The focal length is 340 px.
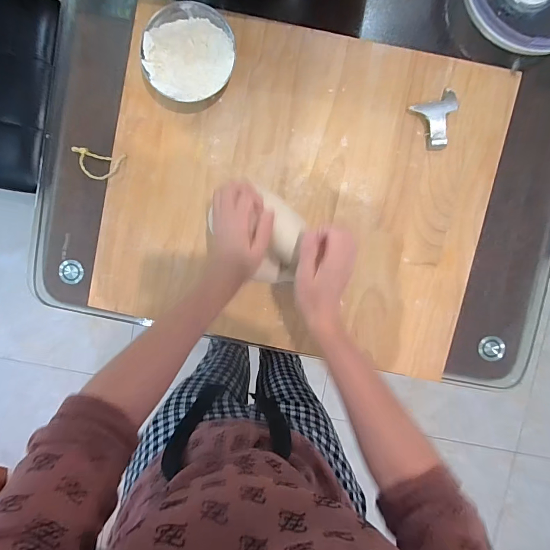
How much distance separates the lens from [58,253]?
1.902 ft

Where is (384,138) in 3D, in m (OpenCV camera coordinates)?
(0.174, -0.218, 0.545)

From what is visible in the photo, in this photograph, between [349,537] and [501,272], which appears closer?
[349,537]

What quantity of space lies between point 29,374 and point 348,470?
1.427 m

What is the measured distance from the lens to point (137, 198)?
543 mm

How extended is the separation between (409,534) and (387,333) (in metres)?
0.299

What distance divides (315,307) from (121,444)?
24.7 cm

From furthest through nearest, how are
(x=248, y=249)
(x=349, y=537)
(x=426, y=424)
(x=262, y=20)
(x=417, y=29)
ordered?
(x=426, y=424) → (x=417, y=29) → (x=262, y=20) → (x=248, y=249) → (x=349, y=537)

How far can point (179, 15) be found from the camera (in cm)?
48.5

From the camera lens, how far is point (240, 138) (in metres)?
0.540

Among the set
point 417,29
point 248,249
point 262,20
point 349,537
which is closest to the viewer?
point 349,537

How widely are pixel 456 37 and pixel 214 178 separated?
19.20 inches

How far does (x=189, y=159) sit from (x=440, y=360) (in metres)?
0.535

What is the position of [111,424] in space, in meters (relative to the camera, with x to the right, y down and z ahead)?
(-0.150, 0.136, 0.312)

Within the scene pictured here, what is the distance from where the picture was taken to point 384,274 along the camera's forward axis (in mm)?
577

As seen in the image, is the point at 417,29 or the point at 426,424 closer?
the point at 417,29

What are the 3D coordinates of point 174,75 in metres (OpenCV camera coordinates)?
(-0.151, -0.300, 0.493)

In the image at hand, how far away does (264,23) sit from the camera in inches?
20.60

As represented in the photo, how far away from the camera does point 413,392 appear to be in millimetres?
1437

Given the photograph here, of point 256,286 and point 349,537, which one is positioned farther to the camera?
point 256,286

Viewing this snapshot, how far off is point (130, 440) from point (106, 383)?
59 mm

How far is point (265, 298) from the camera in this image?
576 millimetres

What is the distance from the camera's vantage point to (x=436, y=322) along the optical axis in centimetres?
58.6
